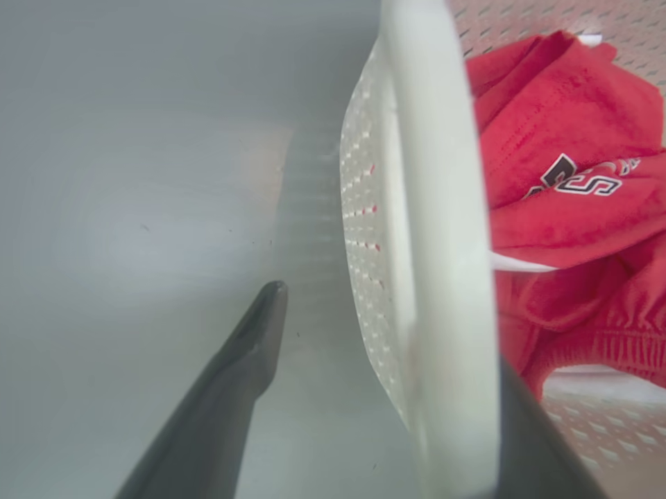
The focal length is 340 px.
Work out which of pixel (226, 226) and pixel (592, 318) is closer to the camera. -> It's pixel (592, 318).
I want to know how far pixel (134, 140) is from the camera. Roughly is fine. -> Roughly 189 millimeters.
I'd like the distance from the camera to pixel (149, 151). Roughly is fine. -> The depth is 191 millimeters.
